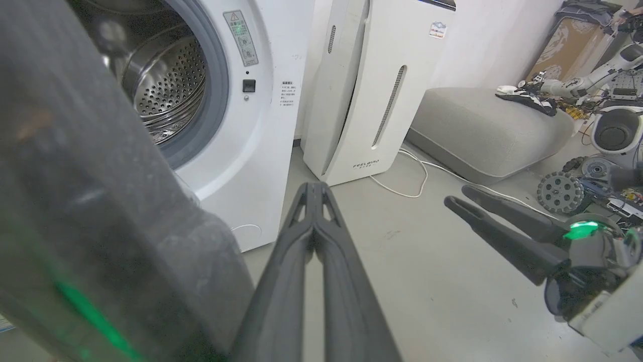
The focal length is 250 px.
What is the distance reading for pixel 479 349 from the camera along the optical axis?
1.966 feet

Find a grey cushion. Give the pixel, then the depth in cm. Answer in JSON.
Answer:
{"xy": [482, 130], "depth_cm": 111.5}

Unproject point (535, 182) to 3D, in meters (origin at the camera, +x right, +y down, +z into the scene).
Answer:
(1.249, 0.047, 1.353)

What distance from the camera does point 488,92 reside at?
1.491m

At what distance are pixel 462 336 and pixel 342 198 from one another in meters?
0.558

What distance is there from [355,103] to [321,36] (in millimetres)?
364

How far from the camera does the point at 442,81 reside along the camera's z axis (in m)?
1.460

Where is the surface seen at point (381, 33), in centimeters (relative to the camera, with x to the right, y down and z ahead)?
(17.3, -39.0, 66.6)

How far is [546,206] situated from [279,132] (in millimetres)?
1456

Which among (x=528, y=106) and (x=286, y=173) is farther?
(x=528, y=106)

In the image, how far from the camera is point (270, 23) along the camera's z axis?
0.368 meters

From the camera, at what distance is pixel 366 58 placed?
690mm

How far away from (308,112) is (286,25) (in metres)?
0.714

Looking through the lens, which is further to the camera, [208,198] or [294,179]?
[294,179]

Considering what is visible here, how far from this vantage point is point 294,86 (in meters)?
0.450

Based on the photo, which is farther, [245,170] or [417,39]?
[417,39]

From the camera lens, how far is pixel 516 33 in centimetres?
152.1

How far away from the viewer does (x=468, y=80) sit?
5.178ft

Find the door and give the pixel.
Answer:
(75, 200)
